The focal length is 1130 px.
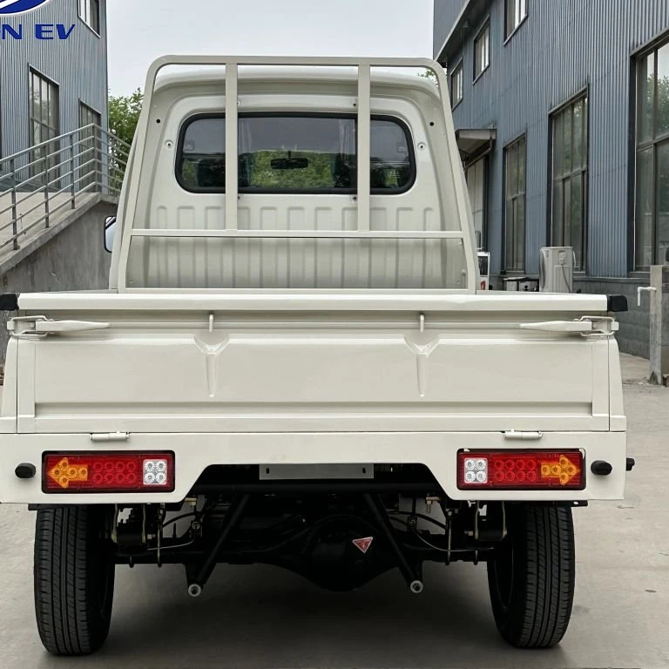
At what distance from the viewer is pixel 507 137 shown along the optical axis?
28483mm

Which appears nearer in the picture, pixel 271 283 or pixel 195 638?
pixel 195 638

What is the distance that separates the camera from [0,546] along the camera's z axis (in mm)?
6211

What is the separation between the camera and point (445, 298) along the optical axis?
146 inches

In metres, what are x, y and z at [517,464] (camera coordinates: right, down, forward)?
(0.61, 0.43, 3.74)

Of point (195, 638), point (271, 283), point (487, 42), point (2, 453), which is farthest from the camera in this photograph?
point (487, 42)

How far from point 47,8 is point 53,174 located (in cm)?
436

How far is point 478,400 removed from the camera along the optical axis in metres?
3.74

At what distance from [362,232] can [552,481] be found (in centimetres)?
175

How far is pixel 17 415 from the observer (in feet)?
12.0

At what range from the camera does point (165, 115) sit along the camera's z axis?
217 inches

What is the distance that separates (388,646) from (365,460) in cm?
114

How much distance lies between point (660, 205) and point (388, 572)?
38.8 feet

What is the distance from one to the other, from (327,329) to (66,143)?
28576 millimetres

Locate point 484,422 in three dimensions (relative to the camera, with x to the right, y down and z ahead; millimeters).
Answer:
(500, 294, 3742)

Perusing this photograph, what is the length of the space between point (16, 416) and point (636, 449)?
244 inches

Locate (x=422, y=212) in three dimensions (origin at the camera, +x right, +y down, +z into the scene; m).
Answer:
(0.44, -0.60, 5.61)

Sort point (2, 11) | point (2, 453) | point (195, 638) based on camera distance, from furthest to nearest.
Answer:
1. point (2, 11)
2. point (195, 638)
3. point (2, 453)

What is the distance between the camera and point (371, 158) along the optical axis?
5663 mm

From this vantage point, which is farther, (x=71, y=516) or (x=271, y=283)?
(x=271, y=283)

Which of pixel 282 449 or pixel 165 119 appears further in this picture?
pixel 165 119

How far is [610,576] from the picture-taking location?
554 cm

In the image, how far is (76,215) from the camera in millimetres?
19204
